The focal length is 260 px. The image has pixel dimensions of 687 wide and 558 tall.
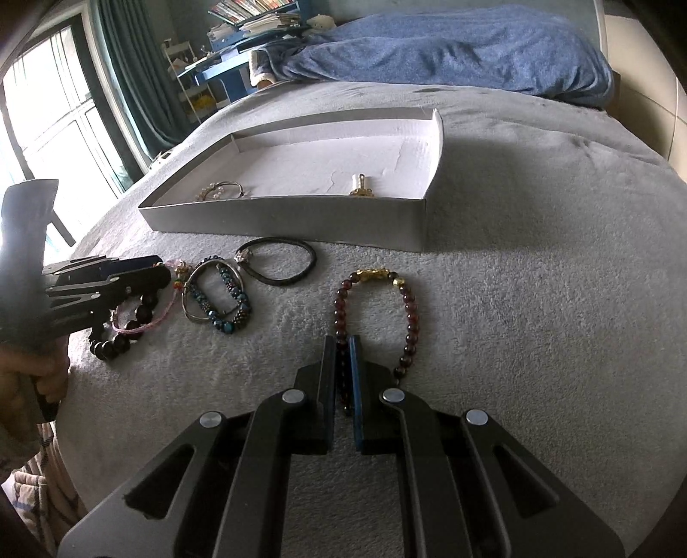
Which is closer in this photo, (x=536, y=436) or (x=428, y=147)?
(x=536, y=436)

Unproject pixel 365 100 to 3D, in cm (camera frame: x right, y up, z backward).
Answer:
(5.1, 37.2, -44.9)

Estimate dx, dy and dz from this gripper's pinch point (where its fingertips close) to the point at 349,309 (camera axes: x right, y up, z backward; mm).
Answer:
(3, 22, -2)

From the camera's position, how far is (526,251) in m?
0.130

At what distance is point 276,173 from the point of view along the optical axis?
0.260 meters

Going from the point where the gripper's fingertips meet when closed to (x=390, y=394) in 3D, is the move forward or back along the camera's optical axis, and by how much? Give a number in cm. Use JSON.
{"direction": "back", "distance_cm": 5.4}

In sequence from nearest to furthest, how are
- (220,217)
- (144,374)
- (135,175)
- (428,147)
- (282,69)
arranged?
(144,374)
(220,217)
(428,147)
(282,69)
(135,175)

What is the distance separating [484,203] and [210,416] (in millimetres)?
200

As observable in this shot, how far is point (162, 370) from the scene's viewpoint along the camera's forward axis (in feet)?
0.408

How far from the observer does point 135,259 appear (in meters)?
0.180

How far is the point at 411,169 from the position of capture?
0.687ft

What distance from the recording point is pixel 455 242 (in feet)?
0.480

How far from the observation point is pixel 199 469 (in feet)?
0.141

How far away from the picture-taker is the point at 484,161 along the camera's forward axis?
0.682 feet

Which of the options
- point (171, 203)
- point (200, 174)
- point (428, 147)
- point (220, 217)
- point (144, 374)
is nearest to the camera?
point (144, 374)

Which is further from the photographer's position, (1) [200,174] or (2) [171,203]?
(1) [200,174]

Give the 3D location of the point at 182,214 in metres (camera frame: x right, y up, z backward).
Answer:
(-0.138, 0.058, -0.196)

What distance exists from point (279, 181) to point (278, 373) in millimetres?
192

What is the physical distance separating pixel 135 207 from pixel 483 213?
0.492m

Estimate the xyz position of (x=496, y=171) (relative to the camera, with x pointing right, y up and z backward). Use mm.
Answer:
(140, 98, -192)

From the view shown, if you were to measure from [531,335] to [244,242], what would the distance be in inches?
7.59

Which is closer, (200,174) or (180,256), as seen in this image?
(180,256)

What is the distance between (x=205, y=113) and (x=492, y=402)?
2457mm

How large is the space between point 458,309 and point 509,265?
0.045m

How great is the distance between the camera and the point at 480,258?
0.134 m

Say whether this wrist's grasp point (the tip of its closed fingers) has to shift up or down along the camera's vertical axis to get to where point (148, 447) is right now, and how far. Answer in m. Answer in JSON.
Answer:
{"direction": "down", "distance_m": 0.052}

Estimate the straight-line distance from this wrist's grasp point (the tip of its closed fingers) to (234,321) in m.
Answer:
0.061
